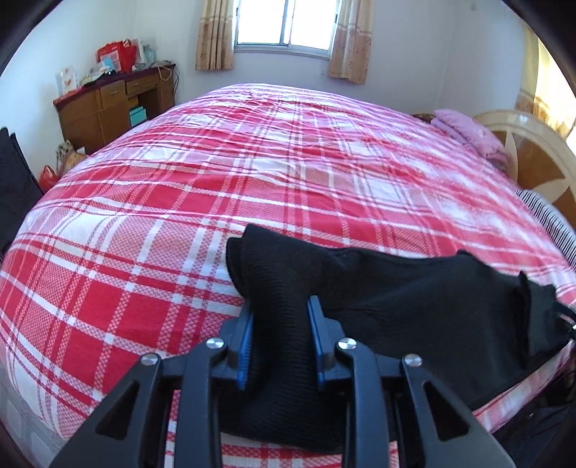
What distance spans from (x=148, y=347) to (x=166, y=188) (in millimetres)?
163

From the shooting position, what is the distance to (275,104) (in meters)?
0.58

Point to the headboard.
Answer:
[533, 154]

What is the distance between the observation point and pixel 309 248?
0.14 m

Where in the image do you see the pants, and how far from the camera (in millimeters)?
(414,299), 141 millimeters

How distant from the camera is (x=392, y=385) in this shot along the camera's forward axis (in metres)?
0.06

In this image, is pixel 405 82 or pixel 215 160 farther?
pixel 405 82

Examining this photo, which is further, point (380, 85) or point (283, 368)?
point (380, 85)

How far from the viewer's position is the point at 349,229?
210mm

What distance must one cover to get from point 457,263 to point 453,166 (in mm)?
519

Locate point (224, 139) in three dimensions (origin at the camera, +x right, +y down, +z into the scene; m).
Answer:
(-0.094, -0.177, 0.329)

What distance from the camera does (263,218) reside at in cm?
20.2

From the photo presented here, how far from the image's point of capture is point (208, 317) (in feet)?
0.42

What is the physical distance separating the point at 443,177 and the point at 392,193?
257mm

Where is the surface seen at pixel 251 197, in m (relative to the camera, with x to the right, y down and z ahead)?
(-0.031, -0.050, 0.224)

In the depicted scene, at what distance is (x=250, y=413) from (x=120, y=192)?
0.780 ft

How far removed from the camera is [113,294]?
0.12 m

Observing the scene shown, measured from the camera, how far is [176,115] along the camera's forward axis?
0.39 metres

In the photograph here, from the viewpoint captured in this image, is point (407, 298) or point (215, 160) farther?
point (215, 160)
